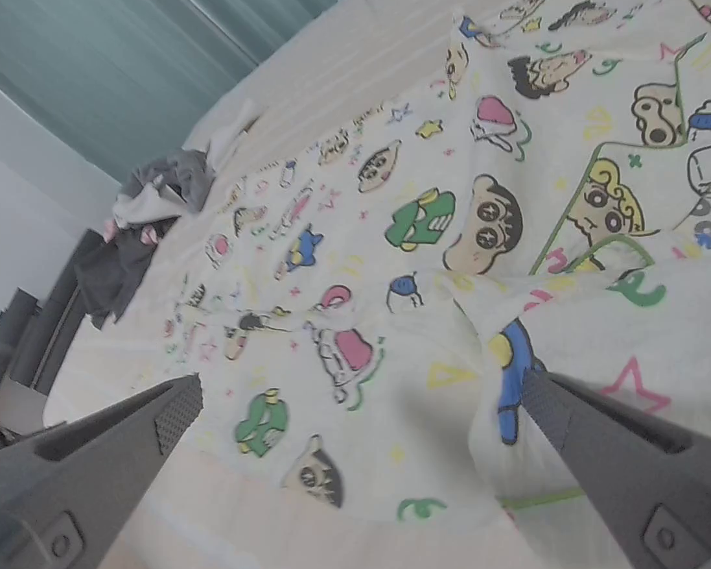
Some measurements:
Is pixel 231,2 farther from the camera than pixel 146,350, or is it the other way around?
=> pixel 231,2
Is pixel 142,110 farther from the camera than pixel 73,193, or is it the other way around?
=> pixel 73,193
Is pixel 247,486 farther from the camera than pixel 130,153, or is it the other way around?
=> pixel 130,153
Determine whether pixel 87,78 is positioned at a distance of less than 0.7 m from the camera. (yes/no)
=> no
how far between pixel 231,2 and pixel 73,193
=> 1.83 m
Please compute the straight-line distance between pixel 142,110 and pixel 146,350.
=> 1.90 m
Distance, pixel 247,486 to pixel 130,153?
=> 2.46 m
